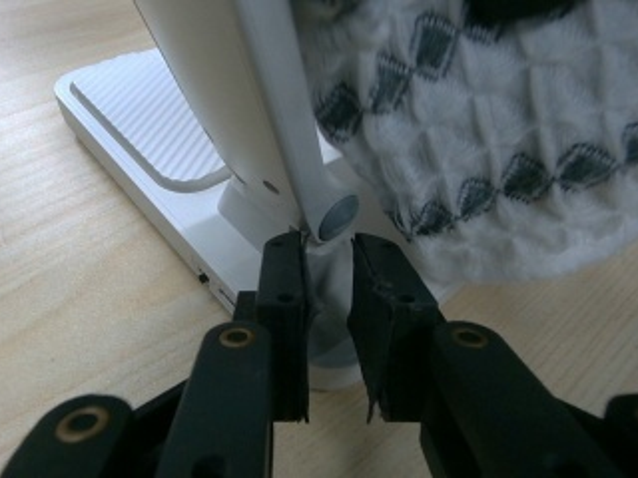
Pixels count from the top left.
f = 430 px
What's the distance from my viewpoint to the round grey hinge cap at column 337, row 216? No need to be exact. approximately 9 centimeters
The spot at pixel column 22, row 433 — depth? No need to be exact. approximately 10 centimeters
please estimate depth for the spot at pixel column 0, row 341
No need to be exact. approximately 12 centimeters
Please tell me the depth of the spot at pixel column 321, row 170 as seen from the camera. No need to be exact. approximately 8 centimeters
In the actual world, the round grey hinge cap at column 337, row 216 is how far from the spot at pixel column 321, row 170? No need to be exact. approximately 1 centimeter
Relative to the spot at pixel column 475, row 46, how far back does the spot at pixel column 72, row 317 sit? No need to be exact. approximately 5 centimeters
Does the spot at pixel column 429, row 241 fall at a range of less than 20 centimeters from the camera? yes
